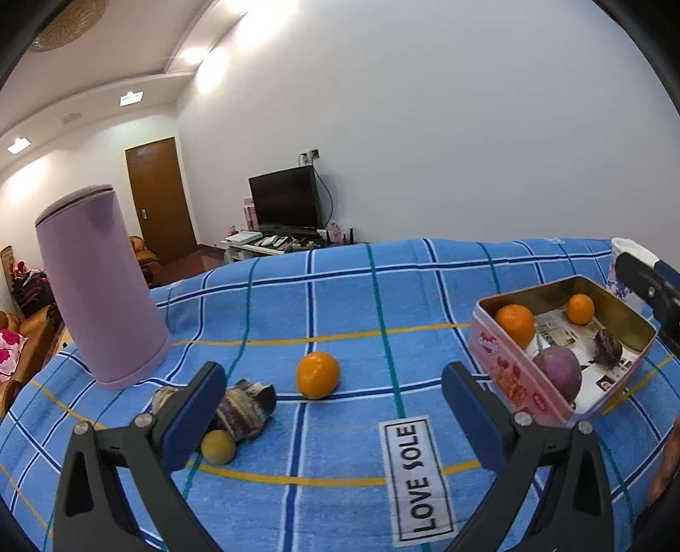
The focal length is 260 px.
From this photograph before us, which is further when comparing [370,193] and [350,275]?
[370,193]

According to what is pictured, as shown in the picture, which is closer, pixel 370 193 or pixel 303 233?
pixel 370 193

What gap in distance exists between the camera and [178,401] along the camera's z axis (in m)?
0.073

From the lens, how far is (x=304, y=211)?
68.39 inches

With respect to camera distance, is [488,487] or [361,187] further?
[361,187]

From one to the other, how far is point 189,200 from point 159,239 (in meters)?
0.827

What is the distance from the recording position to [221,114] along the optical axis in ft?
7.098

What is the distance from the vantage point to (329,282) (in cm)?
30.9

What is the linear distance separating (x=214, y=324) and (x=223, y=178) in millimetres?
2890

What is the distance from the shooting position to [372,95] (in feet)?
3.771

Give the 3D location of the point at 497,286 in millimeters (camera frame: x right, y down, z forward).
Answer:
(205, -5, 276)

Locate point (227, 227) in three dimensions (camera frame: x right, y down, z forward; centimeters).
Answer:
(-130.8, -79.1, 299.3)

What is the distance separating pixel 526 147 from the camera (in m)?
0.767

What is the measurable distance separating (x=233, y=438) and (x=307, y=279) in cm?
20.4

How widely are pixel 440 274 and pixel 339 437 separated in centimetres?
22.0

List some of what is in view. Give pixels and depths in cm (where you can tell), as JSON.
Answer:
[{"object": "small yellow fruit", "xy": [218, 446], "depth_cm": 14.5}, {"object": "purple canister", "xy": [100, 289]}, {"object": "dark wrinkled fruit", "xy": [245, 406], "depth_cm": 16.6}, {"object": "orange", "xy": [318, 375], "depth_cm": 19.7}, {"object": "blue checked cloth", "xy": [340, 306], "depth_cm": 29.4}]

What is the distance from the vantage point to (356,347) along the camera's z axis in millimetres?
255

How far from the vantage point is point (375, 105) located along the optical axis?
3.851 ft
